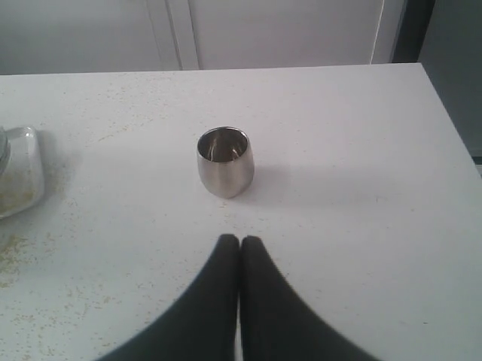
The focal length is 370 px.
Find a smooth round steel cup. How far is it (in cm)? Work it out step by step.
Location: (224, 153)
Edge pixels: (220, 127), (230, 197)
Span in the image = √((230 − 220)² + (197 − 127)²) = 71 px
Physical span ≈ 9.4 cm
Distance from the camera = focal length × physical span ÷ span in the image = 370 × 9.4 ÷ 71 = 49.0 cm
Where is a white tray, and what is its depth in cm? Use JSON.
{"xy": [22, 177], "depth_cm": 56.0}
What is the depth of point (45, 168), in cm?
57.3
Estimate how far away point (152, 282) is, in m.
0.426
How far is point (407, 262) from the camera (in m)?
0.418
